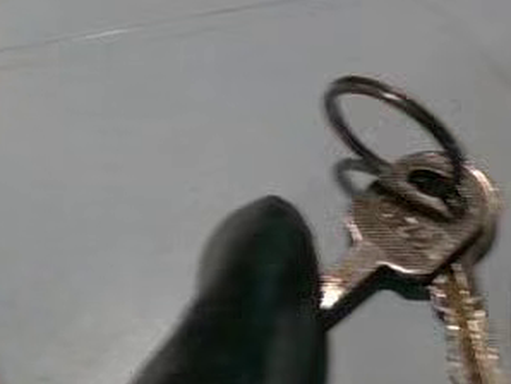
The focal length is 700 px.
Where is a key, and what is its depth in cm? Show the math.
Pixel: (403, 240)
Edges: (375, 182), (418, 283)
Size in pixels = √((418 − 375)² + (283 − 182)²) = 110 px
Physical size ≈ 1.9 cm
Distance = focal length × physical size ÷ size in pixels = 700 × 1.9 ÷ 110 = 12.1 cm
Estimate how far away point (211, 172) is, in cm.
11.6
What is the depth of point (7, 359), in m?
0.096
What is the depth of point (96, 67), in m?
0.128
